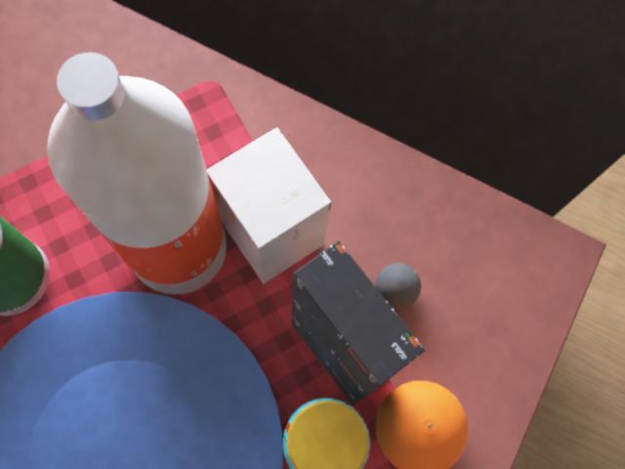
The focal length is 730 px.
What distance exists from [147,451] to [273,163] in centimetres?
26.2

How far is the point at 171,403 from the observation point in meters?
0.621

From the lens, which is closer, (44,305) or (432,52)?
(44,305)

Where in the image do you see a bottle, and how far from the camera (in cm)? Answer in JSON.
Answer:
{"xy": [137, 174], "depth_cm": 41.2}

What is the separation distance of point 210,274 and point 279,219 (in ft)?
0.391

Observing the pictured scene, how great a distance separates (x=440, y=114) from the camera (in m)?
0.950

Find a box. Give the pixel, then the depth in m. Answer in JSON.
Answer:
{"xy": [350, 323], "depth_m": 0.455}

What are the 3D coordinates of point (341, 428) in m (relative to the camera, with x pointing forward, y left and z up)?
(0.501, -0.020, -0.132)

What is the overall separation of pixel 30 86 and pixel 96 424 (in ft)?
1.070

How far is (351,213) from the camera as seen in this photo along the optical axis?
67.8 cm

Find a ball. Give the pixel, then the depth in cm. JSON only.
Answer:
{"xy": [398, 285], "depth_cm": 62.0}

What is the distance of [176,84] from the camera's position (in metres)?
0.710

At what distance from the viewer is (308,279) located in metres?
0.463

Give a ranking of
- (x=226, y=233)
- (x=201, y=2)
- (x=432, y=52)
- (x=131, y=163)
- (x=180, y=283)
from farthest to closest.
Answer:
1. (x=201, y=2)
2. (x=432, y=52)
3. (x=226, y=233)
4. (x=180, y=283)
5. (x=131, y=163)

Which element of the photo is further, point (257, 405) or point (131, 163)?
point (257, 405)

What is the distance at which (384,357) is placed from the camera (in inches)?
17.73

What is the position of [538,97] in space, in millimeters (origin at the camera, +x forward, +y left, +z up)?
(812, -250, 152)

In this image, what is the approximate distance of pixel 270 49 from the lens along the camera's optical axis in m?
1.018

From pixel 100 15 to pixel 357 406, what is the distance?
45.3 cm

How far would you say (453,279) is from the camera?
664 mm

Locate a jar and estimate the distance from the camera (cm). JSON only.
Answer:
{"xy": [326, 437], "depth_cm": 49.9}
